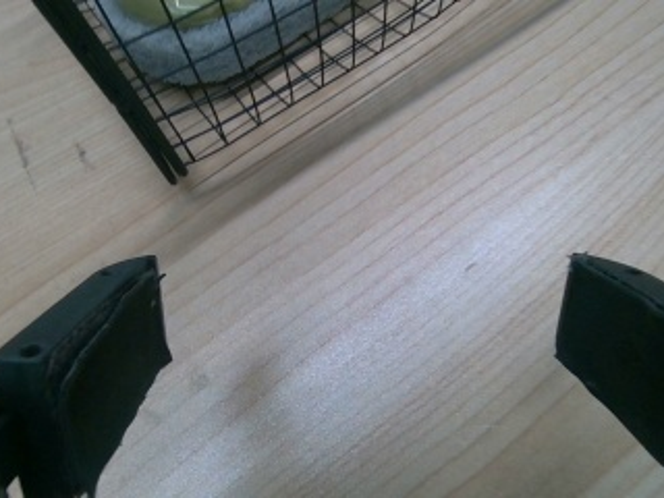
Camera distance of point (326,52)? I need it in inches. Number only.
6.9
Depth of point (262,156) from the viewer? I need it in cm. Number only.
16.4
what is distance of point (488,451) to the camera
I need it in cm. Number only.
11.9
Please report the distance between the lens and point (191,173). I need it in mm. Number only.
164
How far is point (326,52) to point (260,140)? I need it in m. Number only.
0.045
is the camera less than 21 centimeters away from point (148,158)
Yes.
